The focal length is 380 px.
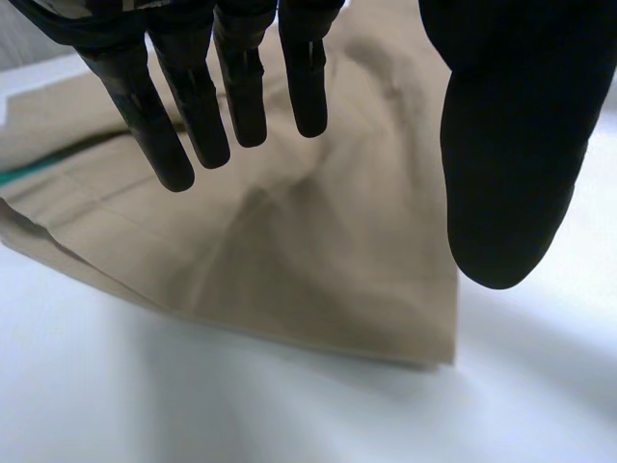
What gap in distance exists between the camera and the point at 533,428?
8.63 inches

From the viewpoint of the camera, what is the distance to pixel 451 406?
22.7 centimetres

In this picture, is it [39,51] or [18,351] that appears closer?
[18,351]

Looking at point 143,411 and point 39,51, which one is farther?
point 39,51

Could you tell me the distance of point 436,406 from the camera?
0.227m

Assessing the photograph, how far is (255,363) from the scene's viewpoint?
0.825 ft

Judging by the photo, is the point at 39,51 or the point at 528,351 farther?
the point at 39,51

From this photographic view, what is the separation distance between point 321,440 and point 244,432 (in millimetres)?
46

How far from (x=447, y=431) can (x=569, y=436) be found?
0.070 metres

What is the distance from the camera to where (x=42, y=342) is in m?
0.264

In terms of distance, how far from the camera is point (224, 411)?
232 mm

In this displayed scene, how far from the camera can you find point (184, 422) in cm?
22.8

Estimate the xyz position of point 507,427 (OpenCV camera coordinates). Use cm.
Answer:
(11.6, 11.3, 21.9)

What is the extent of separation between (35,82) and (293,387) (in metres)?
0.598

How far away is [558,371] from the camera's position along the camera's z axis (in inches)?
9.53

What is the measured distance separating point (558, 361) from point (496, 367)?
4.3 centimetres

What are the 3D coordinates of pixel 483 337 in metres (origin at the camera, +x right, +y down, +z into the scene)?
(0.120, 0.070, 0.259)

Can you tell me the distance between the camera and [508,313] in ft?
0.892

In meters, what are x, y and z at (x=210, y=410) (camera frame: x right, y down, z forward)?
(-0.061, 0.109, 0.233)

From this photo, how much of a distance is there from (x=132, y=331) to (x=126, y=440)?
7.4cm

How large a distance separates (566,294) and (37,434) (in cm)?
36.7
